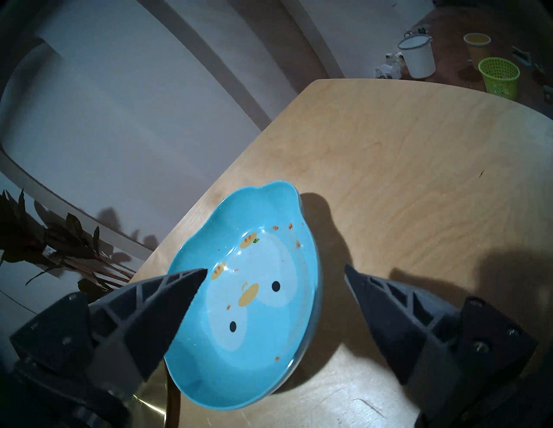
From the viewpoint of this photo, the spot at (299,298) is 19.7 centimeters away.
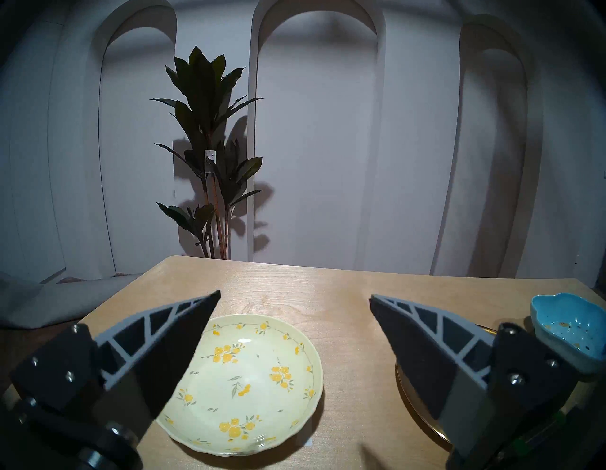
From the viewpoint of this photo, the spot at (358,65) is 138.4 centimeters away.
